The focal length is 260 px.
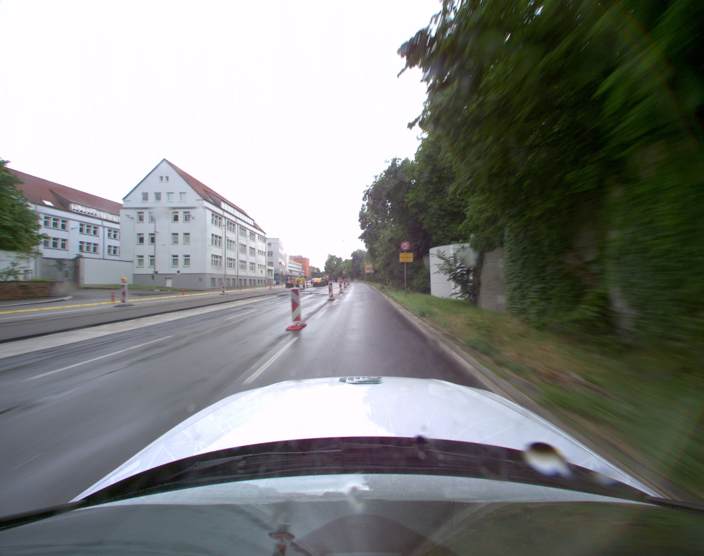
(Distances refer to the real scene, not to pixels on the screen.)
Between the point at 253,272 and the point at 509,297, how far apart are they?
65128 millimetres

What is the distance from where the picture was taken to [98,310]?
1296 centimetres

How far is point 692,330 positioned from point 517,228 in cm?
574

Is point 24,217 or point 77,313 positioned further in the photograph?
point 24,217

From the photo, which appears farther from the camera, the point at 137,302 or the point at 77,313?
the point at 137,302

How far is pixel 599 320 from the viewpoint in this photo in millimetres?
4875

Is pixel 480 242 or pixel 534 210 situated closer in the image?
pixel 534 210

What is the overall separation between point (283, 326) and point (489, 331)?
589cm

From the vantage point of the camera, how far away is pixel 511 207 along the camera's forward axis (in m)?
8.44

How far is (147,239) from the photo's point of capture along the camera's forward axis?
45.1 m

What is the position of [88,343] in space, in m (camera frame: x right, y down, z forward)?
(-6.73, 1.66, 6.62)

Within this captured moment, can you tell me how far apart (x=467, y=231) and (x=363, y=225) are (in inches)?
1895

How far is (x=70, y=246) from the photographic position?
51.9 m

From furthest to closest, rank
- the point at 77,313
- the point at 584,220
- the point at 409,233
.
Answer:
the point at 409,233
the point at 77,313
the point at 584,220

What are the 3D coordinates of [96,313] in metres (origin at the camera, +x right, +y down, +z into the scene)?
(-11.20, 1.59, 11.34)

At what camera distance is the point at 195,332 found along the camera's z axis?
7.68m

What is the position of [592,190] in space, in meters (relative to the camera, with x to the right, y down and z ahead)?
(5.37, -1.93, 6.01)

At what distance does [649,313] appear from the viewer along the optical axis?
4.35 metres

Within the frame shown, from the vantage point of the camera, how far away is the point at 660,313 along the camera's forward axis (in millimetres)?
4119

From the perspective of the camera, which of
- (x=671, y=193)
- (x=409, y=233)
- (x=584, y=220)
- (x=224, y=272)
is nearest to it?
(x=671, y=193)

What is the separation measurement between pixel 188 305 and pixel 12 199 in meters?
34.9

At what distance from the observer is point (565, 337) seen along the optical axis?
4.97 metres

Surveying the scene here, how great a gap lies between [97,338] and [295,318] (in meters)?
5.29
